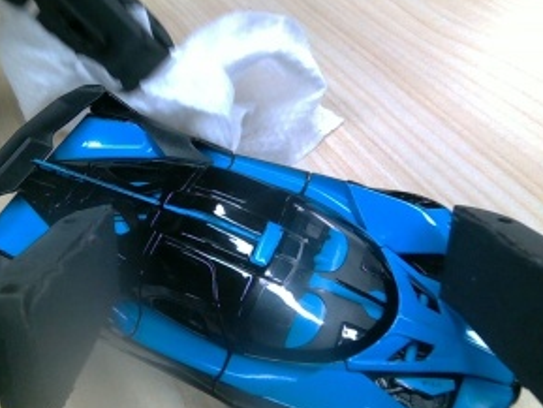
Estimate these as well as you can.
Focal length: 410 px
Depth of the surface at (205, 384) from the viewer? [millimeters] 91 mm
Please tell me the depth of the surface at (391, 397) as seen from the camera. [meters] 0.087 m
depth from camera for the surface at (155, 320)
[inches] 3.8 in
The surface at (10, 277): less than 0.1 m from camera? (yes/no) yes
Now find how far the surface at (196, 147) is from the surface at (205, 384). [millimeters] 67 mm
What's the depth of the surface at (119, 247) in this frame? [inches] 3.9 in
